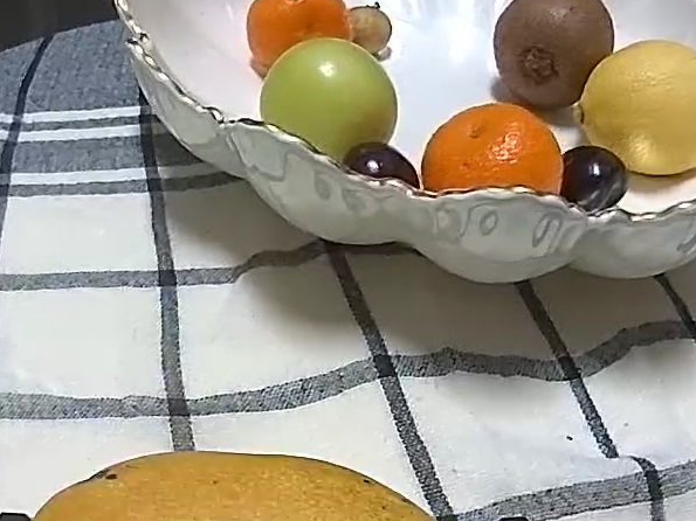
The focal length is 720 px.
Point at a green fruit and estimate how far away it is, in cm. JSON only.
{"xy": [325, 90], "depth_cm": 22.9}
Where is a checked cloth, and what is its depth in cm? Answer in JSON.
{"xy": [13, 296], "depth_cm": 23.2}
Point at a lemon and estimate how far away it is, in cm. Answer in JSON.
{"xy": [650, 105], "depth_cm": 23.0}
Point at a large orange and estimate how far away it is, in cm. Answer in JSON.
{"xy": [494, 143], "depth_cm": 21.2}
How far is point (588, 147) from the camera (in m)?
0.236
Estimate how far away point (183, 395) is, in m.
0.205
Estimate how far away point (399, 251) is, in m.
0.245
